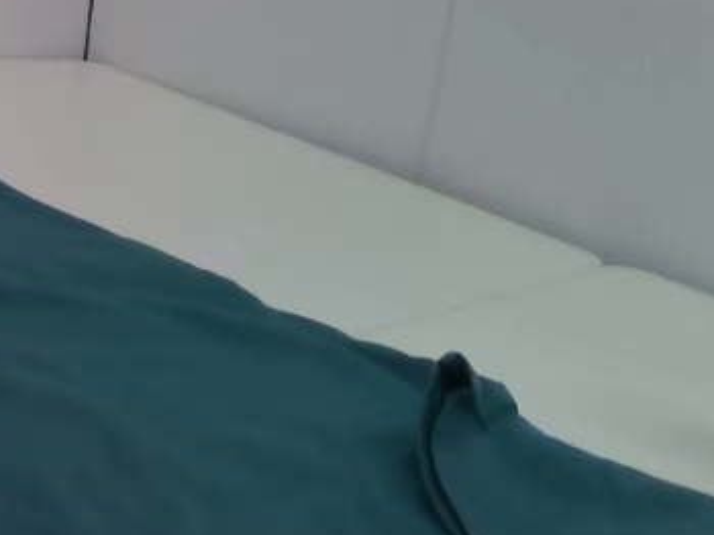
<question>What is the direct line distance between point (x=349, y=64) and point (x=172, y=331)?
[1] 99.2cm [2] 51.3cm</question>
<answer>2</answer>
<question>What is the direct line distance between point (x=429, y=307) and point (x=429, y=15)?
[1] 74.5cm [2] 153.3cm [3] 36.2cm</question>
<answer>3</answer>
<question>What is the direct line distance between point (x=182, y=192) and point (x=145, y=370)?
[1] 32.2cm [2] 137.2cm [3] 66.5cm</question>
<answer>1</answer>
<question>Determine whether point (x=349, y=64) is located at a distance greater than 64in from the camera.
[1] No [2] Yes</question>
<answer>1</answer>
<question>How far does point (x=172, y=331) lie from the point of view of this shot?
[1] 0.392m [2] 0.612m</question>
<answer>2</answer>
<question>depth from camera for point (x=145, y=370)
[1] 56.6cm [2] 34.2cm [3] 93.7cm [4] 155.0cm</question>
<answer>1</answer>
